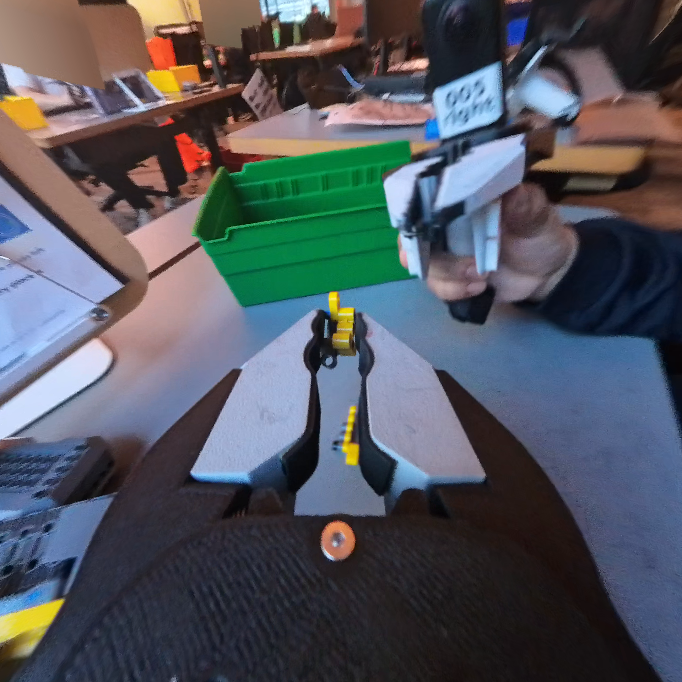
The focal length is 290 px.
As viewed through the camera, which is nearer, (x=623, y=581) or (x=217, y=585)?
(x=217, y=585)

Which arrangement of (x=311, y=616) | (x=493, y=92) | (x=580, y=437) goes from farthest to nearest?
1. (x=580, y=437)
2. (x=493, y=92)
3. (x=311, y=616)

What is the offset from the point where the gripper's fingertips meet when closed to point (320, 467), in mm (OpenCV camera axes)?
(-15, 110, 62)

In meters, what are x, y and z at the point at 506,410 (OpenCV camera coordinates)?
(0.133, 0.056, 0.231)

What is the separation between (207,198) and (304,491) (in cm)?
32.8

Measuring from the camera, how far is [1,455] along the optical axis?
205 millimetres

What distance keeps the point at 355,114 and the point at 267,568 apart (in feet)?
2.248

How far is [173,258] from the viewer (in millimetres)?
452

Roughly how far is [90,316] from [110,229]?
0.095 m

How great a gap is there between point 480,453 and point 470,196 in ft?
0.296

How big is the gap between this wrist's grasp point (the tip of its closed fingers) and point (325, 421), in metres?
0.120

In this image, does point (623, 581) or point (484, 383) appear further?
point (484, 383)

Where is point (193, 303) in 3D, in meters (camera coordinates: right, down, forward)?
(-0.191, -0.049, 0.369)

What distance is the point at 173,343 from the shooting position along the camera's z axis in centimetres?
32.0

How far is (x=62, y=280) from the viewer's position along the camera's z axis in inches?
9.48

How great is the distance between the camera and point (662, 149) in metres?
2.312

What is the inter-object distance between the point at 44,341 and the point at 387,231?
1.019ft

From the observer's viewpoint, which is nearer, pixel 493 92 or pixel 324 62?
pixel 493 92

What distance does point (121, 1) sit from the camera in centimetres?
124.8

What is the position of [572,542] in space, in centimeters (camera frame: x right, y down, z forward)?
(4.3, 3.7, 5.3)

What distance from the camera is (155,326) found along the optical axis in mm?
343

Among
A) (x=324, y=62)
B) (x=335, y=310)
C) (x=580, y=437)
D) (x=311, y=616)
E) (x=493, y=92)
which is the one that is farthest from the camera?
(x=324, y=62)

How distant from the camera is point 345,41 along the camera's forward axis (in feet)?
8.961

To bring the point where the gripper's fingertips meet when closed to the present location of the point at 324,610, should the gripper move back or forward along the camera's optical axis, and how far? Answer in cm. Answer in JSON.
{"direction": "back", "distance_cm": 11.0}

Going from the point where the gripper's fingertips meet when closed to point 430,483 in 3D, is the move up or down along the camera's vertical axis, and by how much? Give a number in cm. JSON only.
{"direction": "down", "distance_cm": 4.6}

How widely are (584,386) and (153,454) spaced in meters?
0.300

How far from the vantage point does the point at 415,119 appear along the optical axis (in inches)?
21.53
